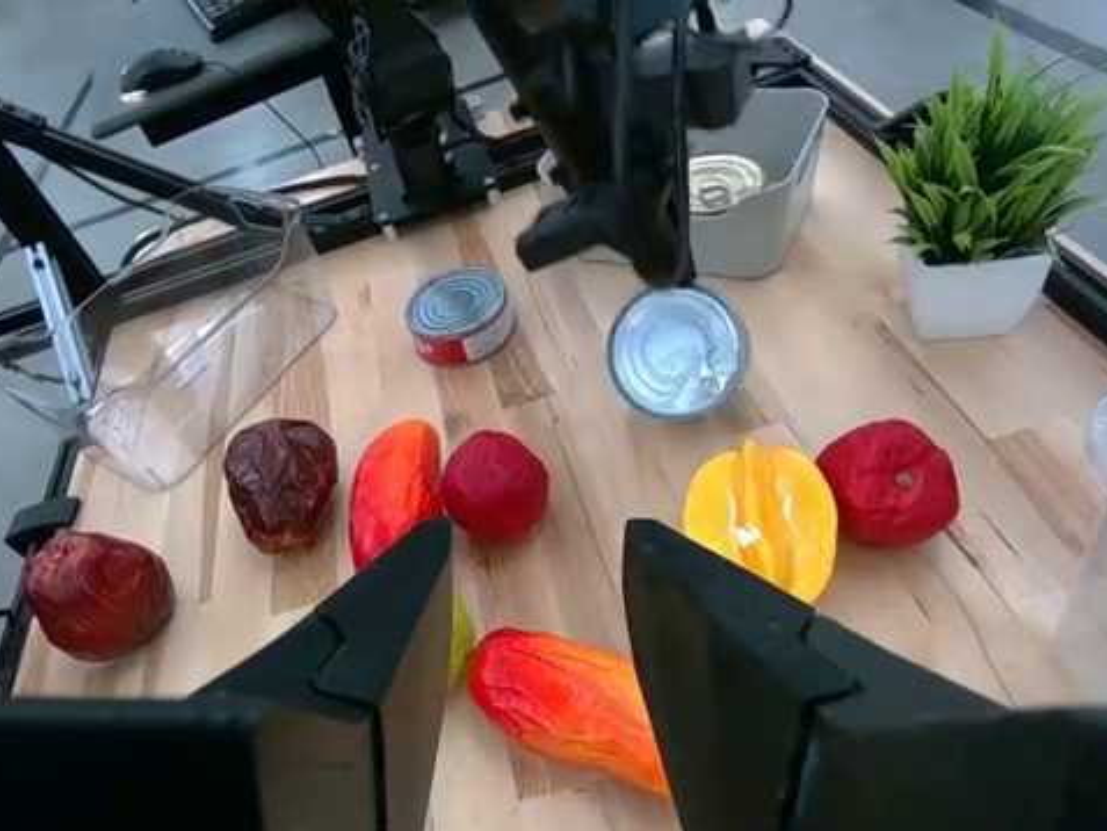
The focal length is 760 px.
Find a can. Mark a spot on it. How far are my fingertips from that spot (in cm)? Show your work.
Where the fingertips would meet: pixel (541, 550), depth ~ 10.9 cm
Can: pixel (458, 312), depth ~ 58.1 cm
Ahead = object depth - fingertip depth = 58.1 - 10.9 = 47.2 cm
Right of the fingertips ~ -1.8 cm
Down from the fingertips ~ -10.3 cm
Straight-line distance = sqrt(ahead**2 + right**2 + down**2) = sqrt(47.2**2 + (-1.8)**2 + (-10.3)**2) = 48.3 cm
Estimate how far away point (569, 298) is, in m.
0.612
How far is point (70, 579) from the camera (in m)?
0.439
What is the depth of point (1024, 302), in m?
0.447
